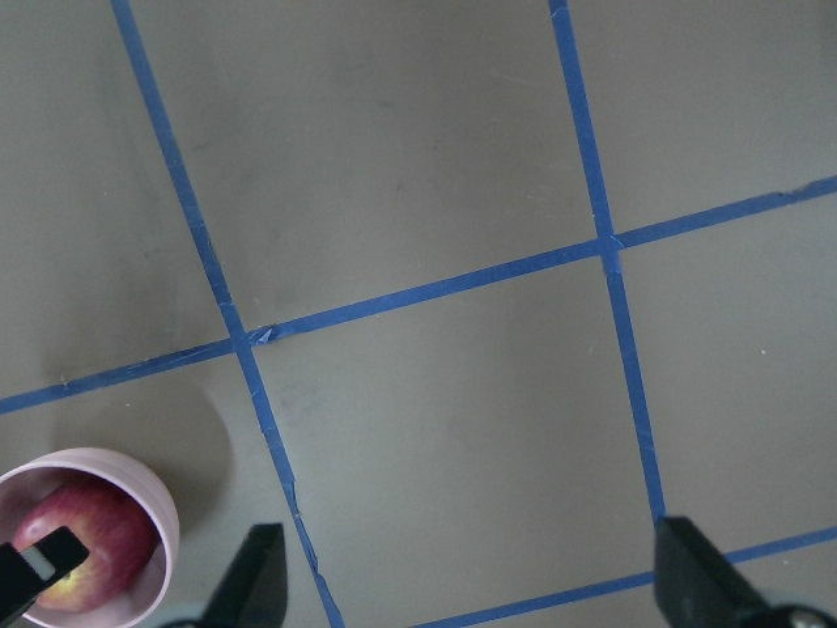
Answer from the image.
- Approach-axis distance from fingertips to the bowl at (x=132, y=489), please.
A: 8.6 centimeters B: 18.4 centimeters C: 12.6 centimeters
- B
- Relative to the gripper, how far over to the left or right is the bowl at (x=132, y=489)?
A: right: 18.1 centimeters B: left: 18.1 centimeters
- B
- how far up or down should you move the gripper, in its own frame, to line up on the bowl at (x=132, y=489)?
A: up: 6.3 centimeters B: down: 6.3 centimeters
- B
